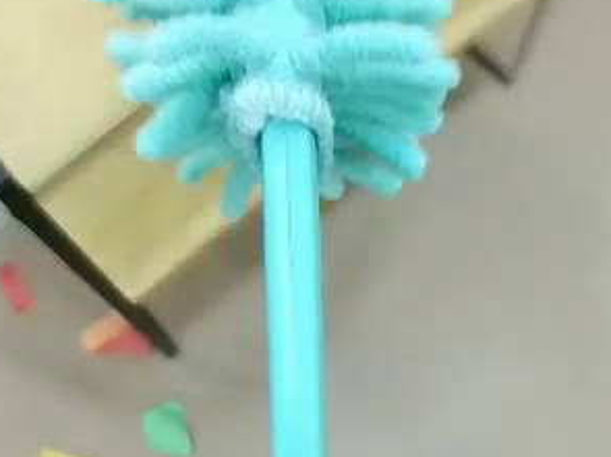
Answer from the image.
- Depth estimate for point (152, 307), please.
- 63.0 centimeters
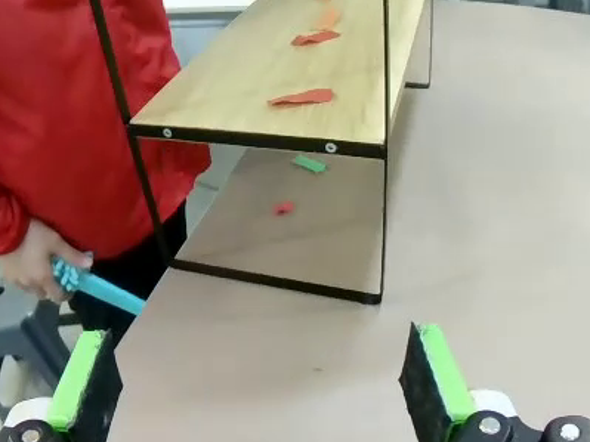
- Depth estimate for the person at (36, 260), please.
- 60.7 centimeters
